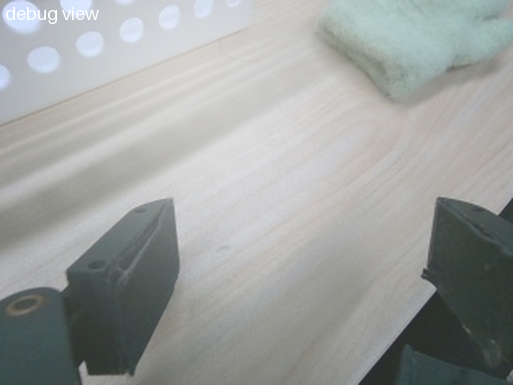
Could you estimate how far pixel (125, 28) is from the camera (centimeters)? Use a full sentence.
The estimated depth of pixel (125, 28) from the camera is 12.0 centimeters.
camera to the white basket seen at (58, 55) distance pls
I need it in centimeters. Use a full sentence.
The distance between the lens and the white basket seen at (58, 55) is 11.3 centimeters.
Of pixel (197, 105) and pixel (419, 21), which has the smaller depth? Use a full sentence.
Between pixel (197, 105) and pixel (419, 21), the one closer to the camera is pixel (197, 105).
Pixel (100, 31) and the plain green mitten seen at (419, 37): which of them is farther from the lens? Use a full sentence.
Of pixel (100, 31) and the plain green mitten seen at (419, 37), the one with the larger depth is the plain green mitten seen at (419, 37).
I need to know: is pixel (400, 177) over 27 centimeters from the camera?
No.
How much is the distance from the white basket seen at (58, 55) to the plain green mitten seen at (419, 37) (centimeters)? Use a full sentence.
The white basket seen at (58, 55) and the plain green mitten seen at (419, 37) sit about 14.7 centimeters from each other.
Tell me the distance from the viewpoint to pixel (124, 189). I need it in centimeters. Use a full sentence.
In camera coordinates, pixel (124, 189) has a depth of 11.6 centimeters.
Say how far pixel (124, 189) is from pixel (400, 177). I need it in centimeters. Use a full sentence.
The distance of pixel (124, 189) from pixel (400, 177) is about 10.3 centimeters.
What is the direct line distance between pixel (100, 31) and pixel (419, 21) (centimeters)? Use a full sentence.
Pixel (100, 31) and pixel (419, 21) sit about 14.0 centimeters from each other.
